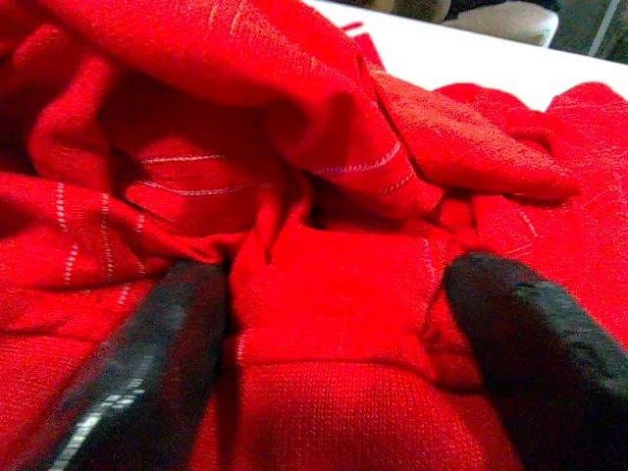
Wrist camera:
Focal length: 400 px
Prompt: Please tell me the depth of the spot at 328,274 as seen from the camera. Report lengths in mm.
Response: 101 mm

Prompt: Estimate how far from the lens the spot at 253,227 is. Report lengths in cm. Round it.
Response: 11 cm

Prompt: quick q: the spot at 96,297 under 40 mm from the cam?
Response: no

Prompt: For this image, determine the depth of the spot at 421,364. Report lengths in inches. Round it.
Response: 3 in

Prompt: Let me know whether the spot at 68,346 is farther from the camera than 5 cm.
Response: yes

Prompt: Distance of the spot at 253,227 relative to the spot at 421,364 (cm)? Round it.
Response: 6 cm

